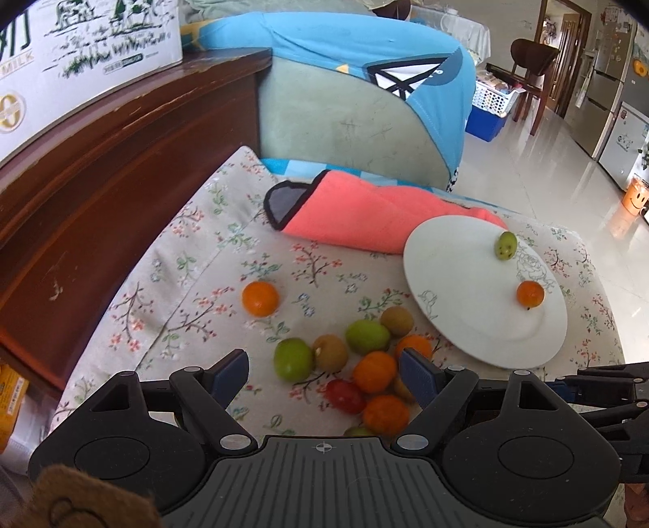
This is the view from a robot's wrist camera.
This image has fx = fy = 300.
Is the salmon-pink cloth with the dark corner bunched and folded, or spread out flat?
The salmon-pink cloth is bunched and folded.
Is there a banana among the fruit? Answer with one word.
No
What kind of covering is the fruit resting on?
The fruit is resting on a pale cloth printed with flowers and leafy branches.
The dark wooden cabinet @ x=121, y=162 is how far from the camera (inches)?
7.9
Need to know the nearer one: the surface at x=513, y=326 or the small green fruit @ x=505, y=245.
surface at x=513, y=326
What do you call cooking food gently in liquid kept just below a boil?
Simmering
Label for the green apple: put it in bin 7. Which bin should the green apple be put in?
Bin 7
